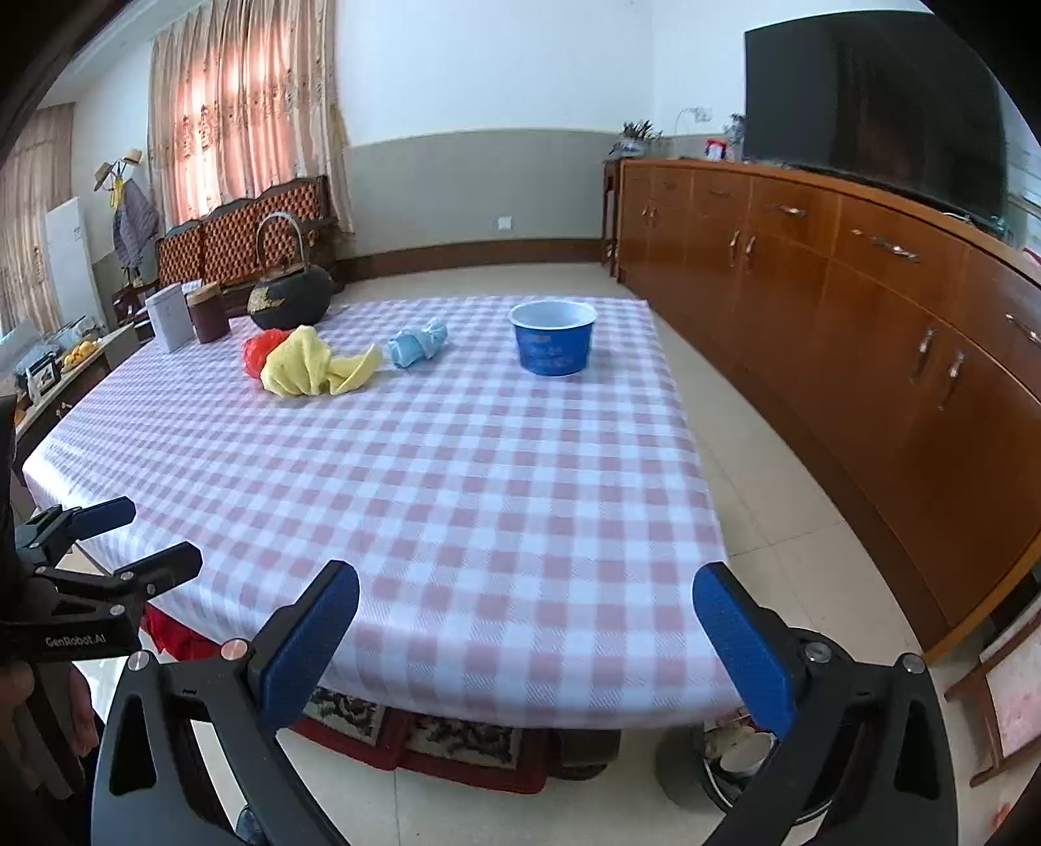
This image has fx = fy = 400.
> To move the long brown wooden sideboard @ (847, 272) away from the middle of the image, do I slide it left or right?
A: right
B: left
A
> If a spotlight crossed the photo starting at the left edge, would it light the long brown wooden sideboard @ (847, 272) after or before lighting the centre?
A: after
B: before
A
